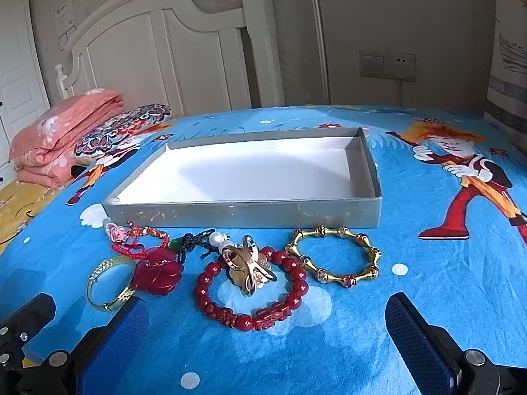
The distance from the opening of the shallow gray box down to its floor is 2.9 cm.
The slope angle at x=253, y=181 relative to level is 2°.
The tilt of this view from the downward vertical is 58°.
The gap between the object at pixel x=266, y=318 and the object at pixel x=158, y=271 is 1.4 cm.
